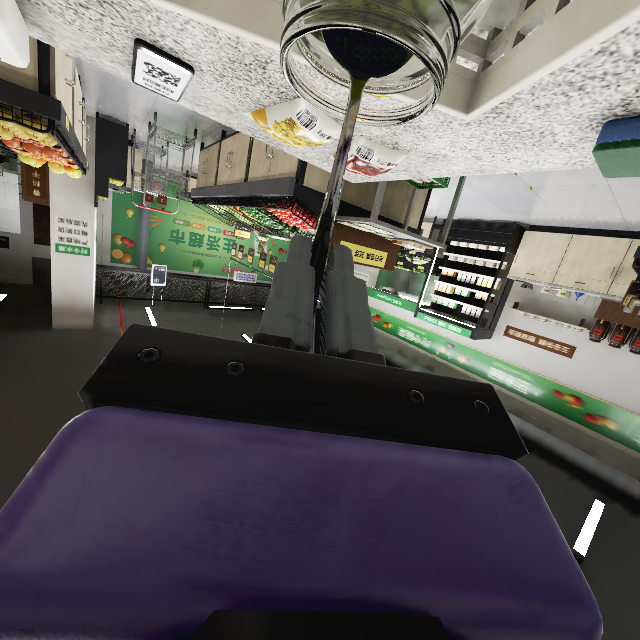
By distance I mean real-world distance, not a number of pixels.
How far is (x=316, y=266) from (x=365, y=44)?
0.10m

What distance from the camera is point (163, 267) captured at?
5.43 meters

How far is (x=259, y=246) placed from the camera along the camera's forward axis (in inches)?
350.52

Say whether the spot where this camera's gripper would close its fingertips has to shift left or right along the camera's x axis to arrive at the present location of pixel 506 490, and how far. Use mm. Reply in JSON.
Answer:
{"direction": "right", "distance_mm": 39}

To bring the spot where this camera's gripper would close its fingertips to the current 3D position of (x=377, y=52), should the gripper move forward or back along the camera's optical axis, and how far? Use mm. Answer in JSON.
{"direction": "back", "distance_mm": 30}

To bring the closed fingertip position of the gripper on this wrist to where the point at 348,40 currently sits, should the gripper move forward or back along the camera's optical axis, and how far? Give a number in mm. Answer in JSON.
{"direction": "back", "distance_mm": 32}

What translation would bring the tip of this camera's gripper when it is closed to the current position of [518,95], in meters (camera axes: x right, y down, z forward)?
(0.219, -0.214, 0.153)

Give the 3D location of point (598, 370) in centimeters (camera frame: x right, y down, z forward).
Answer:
(411.4, 74.6, 410.4)

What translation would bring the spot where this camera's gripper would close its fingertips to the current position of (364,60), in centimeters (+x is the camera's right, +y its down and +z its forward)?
(2.1, -8.2, -3.0)

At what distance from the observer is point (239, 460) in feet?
0.15

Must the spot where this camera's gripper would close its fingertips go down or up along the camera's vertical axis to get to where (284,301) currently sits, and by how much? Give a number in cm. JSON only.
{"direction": "down", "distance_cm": 2.4}

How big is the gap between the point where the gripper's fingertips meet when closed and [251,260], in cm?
438.2

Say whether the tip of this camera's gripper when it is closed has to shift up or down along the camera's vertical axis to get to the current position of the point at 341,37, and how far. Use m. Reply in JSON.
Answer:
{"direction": "up", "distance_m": 0.088}

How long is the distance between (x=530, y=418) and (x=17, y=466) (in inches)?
256.63

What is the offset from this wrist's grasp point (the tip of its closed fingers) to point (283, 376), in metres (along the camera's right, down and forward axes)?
(-0.006, 0.043, -0.088)

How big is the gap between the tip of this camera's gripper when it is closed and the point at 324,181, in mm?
2160

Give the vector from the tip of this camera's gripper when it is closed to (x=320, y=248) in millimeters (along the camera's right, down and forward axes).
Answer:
(2, -6, -6)

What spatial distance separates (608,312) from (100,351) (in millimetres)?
7285

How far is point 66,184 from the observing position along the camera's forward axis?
4008 millimetres

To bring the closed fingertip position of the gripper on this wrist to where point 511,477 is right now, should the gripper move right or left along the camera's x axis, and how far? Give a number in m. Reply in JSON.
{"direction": "right", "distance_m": 0.041}
